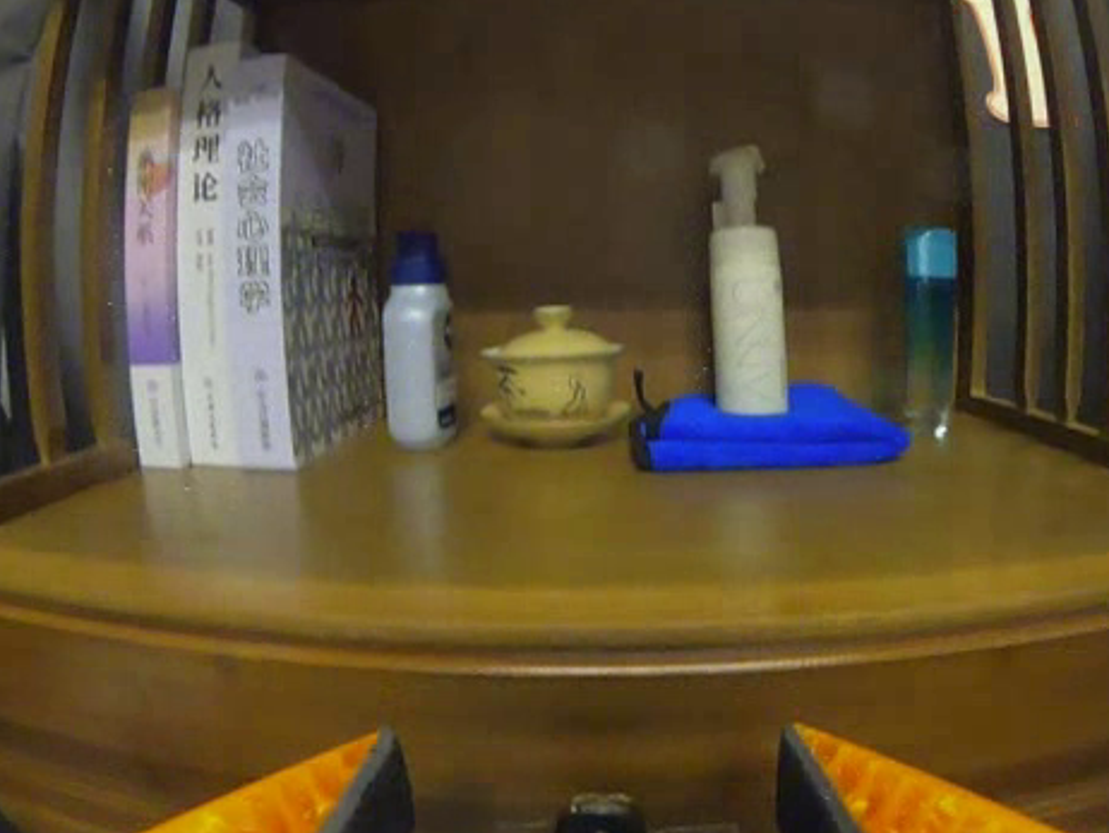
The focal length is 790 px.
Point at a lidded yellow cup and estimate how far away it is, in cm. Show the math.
Location: (550, 378)
Opposite edges: (493, 375), (618, 375)
Size in pixels = 618 - 493 = 125 px
Actual size ≈ 7.0 cm
Depth = focal length * actual size / size in pixels = 790 * 7.0 / 125 = 44.2 cm
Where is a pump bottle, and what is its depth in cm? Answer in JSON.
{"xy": [745, 282], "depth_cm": 46.0}
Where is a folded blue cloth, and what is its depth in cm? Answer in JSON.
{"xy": [766, 426], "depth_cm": 39.2}
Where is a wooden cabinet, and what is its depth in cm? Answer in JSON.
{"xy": [594, 692], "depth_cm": 20.0}
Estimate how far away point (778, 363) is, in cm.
46.5
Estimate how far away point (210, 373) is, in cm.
39.1
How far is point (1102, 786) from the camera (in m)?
0.205
